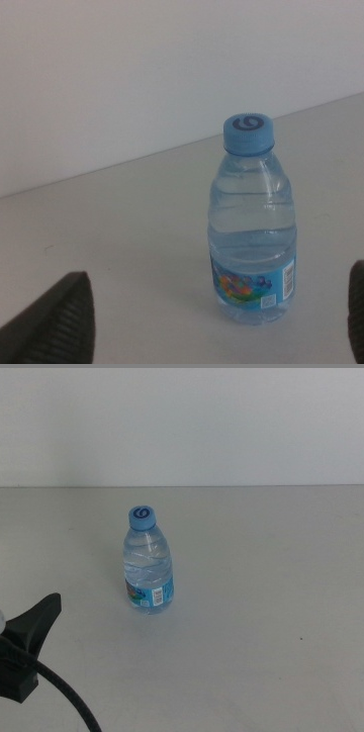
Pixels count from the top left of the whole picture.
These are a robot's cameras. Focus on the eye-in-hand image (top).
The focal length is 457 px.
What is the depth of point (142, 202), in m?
0.52
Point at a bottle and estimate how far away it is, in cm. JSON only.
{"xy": [255, 227], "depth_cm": 30.5}
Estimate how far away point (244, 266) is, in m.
0.32
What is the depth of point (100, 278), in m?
0.42
